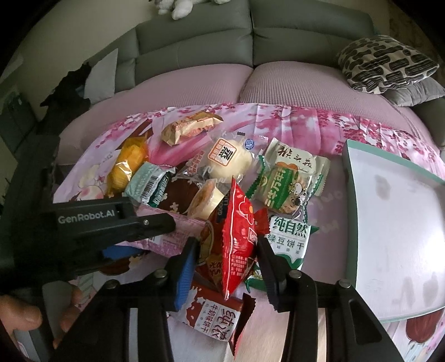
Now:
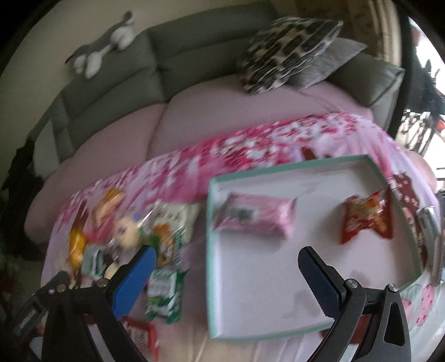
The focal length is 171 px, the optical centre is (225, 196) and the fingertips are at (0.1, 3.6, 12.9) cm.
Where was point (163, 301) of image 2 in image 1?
[291, 262]
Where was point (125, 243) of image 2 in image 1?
[225, 171]
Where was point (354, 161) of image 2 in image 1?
[439, 183]
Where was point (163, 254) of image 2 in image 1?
[297, 197]
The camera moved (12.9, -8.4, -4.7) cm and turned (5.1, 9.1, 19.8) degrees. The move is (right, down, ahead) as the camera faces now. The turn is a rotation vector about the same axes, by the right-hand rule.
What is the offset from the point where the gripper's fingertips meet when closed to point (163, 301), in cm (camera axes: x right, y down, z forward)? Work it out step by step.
Same point in image 1: (291, 262)
Lens distortion: too large to triangulate
Depth by eye ≈ 17.7 cm
Right of the camera ≈ -7.9 cm
Down from the camera ≈ 13.3 cm
Offset = (right, down, depth) − fingertips = (-7.9, 13.3, 17.7) − (0.1, 3.6, 12.9) = (-8.0, 9.7, 4.8) cm
Would closing now pinch that exact spot? no
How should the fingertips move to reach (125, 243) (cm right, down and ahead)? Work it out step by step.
Same point in image 1: (225, 171)
Lens distortion: too large to triangulate
Depth by eye ≈ 23.7 cm
Right of the camera ≈ -16.3 cm
Down from the camera ≈ 7.7 cm
Offset = (right, down, depth) − fingertips = (-16.3, 7.7, 23.7) − (0.1, 3.6, 12.9) = (-16.4, 4.1, 10.8) cm
Would closing now pinch that exact spot? no
